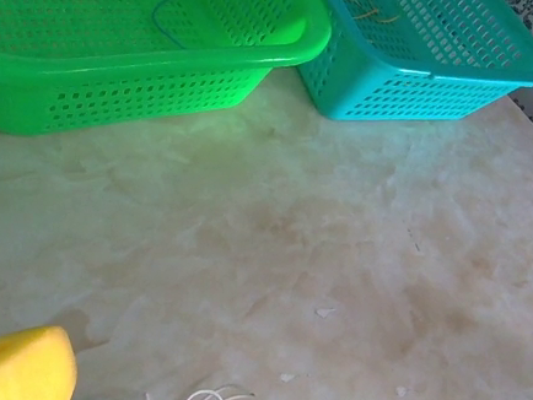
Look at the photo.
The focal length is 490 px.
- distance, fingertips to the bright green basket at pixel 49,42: 0.341 m
